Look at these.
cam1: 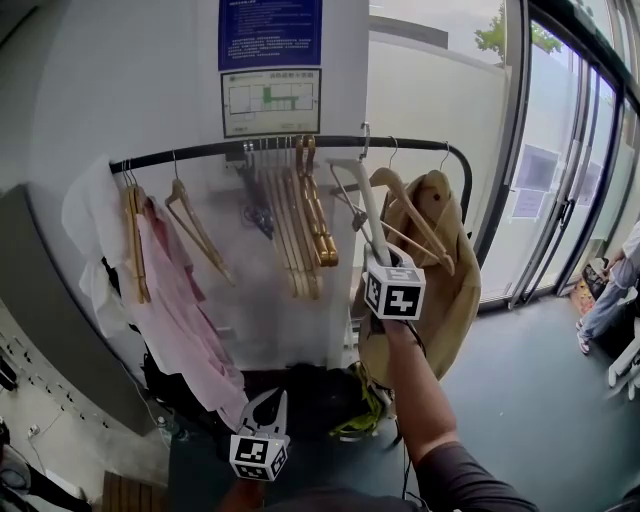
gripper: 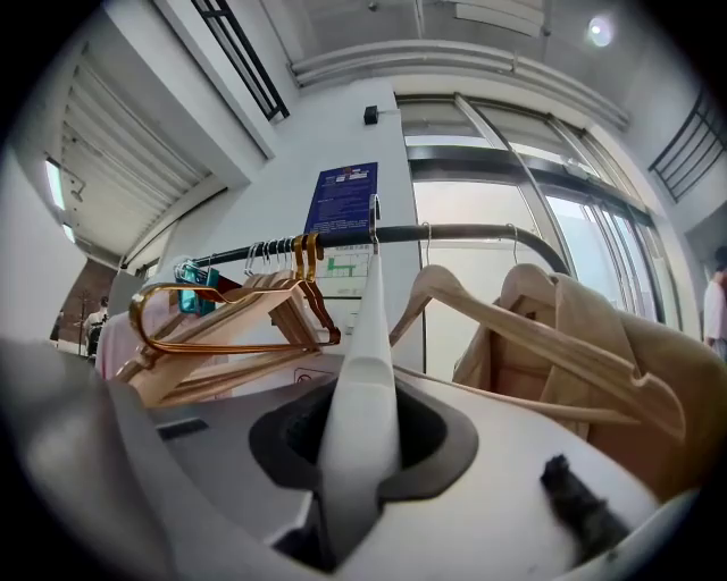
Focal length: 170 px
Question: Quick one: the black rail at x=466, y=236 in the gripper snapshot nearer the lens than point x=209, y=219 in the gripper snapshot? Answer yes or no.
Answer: Yes.

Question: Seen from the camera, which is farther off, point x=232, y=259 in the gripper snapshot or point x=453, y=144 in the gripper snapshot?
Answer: Point x=453, y=144 in the gripper snapshot.

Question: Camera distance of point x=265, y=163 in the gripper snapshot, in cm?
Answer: 106.6 cm.

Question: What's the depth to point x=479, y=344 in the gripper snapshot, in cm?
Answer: 24.6 cm.

